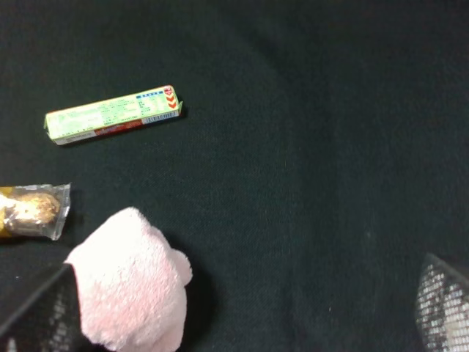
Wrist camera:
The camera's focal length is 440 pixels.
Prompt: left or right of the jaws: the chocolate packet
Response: Left.

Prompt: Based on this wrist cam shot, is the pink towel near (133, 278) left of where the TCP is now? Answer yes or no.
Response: Yes.

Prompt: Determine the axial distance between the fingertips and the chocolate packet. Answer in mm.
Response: 254mm.

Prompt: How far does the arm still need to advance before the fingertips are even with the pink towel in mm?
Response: 176mm.

